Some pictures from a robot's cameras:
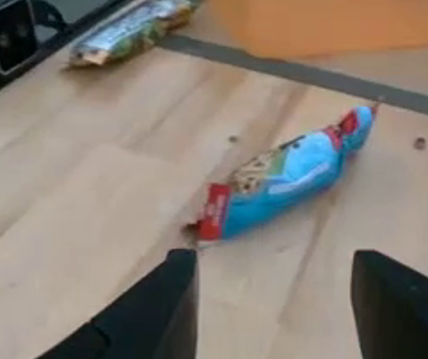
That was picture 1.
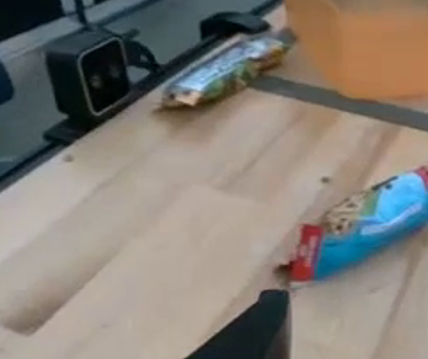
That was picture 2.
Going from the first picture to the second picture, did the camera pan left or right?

left

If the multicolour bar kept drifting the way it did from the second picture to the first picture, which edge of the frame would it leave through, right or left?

left

